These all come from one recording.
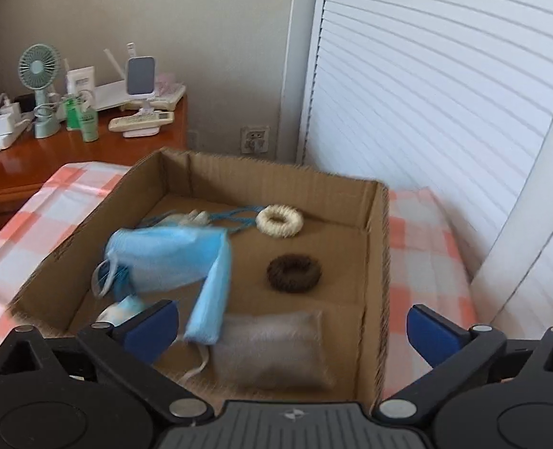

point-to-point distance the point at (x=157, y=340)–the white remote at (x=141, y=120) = 66.2 cm
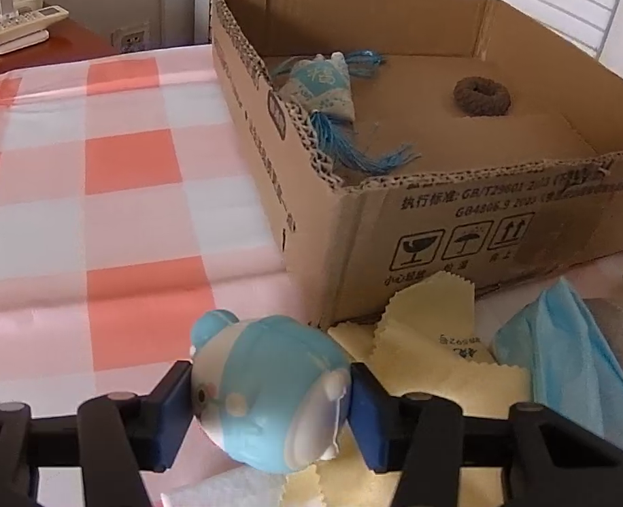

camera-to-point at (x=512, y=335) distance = 18.7 cm
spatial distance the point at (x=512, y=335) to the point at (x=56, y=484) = 18.0 cm
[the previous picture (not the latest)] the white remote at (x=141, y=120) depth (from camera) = 67.5 cm
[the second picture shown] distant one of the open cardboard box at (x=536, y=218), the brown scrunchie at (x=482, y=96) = the brown scrunchie
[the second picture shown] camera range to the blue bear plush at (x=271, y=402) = 12.5 cm
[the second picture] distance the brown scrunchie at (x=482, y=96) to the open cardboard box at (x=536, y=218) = 15.8 cm
